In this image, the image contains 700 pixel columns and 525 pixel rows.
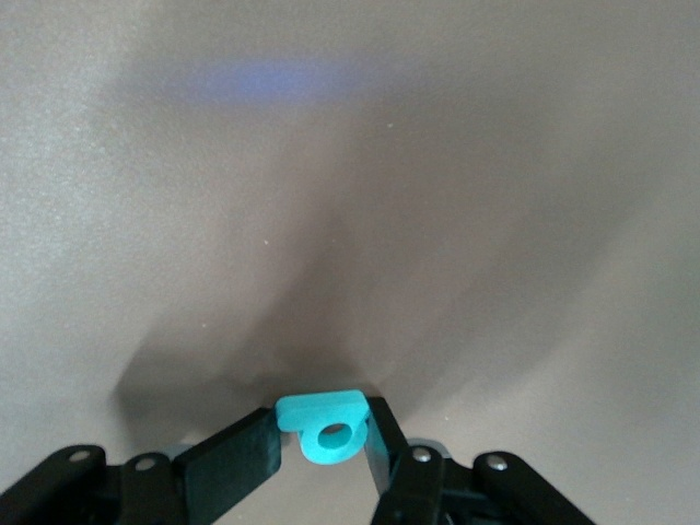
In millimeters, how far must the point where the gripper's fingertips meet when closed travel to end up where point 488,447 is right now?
69

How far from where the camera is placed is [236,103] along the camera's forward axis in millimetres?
113

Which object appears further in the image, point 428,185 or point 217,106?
point 428,185

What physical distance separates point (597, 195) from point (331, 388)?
115 millimetres

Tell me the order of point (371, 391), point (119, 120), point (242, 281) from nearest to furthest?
point (119, 120) → point (242, 281) → point (371, 391)

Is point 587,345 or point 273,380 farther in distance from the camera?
point 587,345

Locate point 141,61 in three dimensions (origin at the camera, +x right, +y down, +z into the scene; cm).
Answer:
(-5.3, -5.1, 10.5)

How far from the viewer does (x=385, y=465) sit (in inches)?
4.55

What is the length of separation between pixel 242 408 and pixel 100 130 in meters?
0.09

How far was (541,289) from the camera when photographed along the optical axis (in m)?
0.15

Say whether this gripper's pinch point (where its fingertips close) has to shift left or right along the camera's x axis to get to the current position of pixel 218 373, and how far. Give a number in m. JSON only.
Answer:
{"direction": "left", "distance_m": 0.033}

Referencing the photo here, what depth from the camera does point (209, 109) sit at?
0.11m

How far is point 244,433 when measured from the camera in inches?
4.95

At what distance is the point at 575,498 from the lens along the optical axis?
0.20 m

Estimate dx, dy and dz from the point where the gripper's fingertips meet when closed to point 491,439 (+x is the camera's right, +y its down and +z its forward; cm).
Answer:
(6.8, 1.2, 0.8)

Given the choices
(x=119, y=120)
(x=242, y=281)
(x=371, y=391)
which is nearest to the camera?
(x=119, y=120)

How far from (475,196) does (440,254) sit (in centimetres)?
2.2

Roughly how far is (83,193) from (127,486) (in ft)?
0.24

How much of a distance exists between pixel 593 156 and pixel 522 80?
0.125 feet

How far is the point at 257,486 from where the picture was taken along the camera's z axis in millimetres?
128

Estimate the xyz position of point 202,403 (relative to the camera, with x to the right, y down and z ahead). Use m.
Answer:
(-0.049, 0.045, 0.138)

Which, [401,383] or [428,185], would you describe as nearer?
[428,185]

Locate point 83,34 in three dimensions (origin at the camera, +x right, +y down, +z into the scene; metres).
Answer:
(-0.065, -0.055, 0.101)

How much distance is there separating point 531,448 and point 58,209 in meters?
0.19

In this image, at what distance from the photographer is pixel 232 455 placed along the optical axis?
0.385ft

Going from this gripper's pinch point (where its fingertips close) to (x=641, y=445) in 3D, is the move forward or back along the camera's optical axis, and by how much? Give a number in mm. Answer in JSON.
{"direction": "forward", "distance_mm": 31}

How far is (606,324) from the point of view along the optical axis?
6.57 inches
